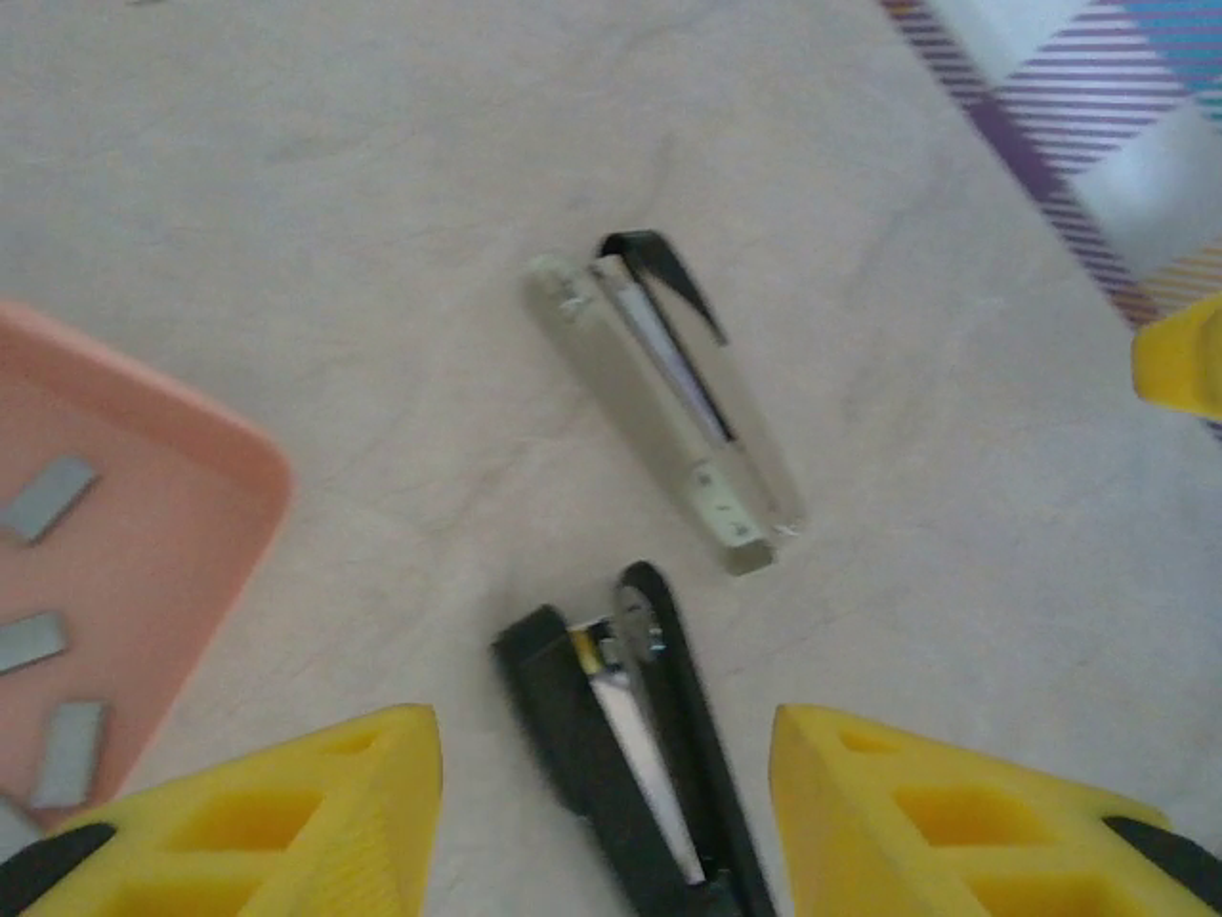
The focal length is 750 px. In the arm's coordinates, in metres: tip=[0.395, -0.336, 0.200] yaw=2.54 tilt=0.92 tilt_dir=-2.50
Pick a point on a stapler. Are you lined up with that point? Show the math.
Stapler: pixel (608, 696)
Where the gripper would land if lowered straight down: (393, 765)
Gap right in the picture ≈ 0.065 m
Gap up in the picture ≈ 0.022 m
Picture right, in the arm's axes = (cos(yaw), sin(yaw)) = (cos(2.54), sin(2.54)) = (-0.824, 0.566)
Picture up, in the arm's axes = (-sin(yaw), cos(yaw)) = (-0.566, -0.824)
Move = gap right × picture right + gap up × picture up = 0.065 × (-0.824, 0.566) + 0.022 × (-0.566, -0.824) = (-0.066, 0.019) m
New position = tip + move = (0.395, -0.336) + (-0.066, 0.019) = (0.329, -0.317) m
Length of the move = √((-0.066)² + 0.019²) = 0.069 m
Lined up (within 0.02 m)? 0.069 ≥ 0.02, so no
